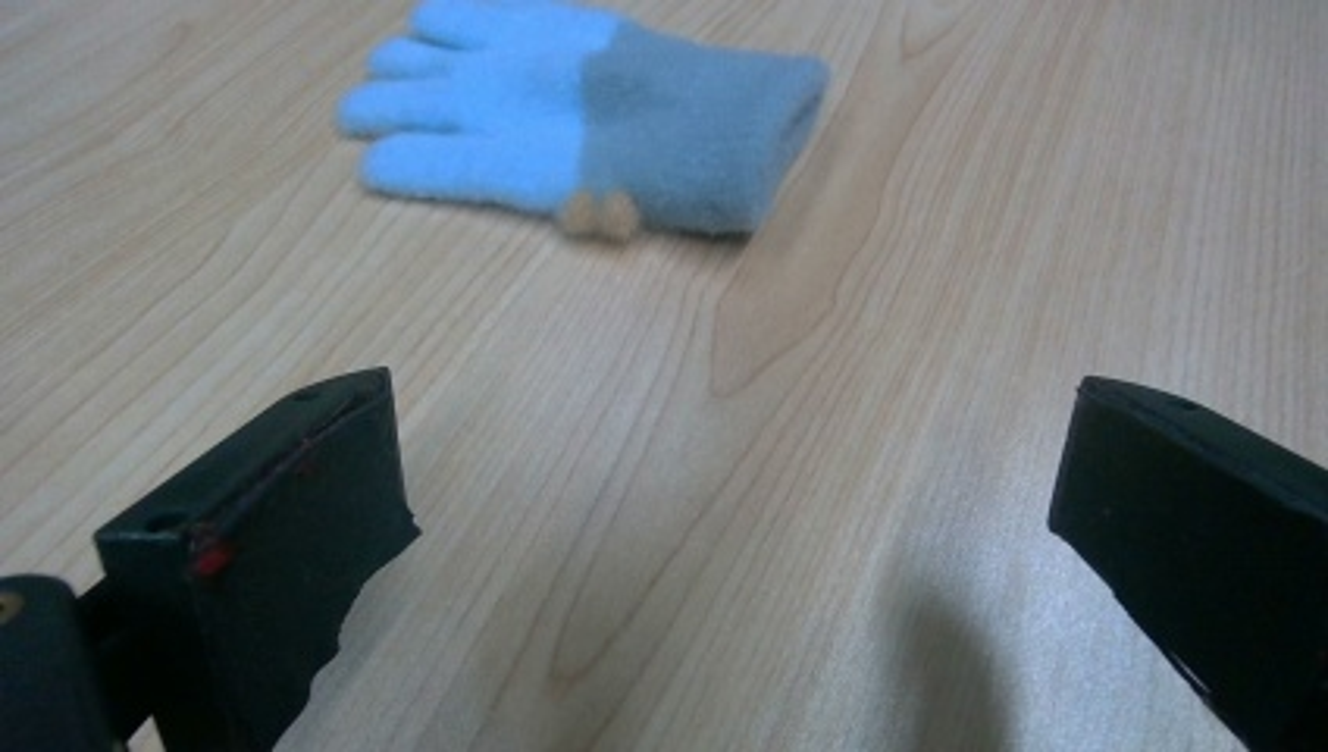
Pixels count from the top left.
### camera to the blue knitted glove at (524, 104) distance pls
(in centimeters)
~17.4 cm

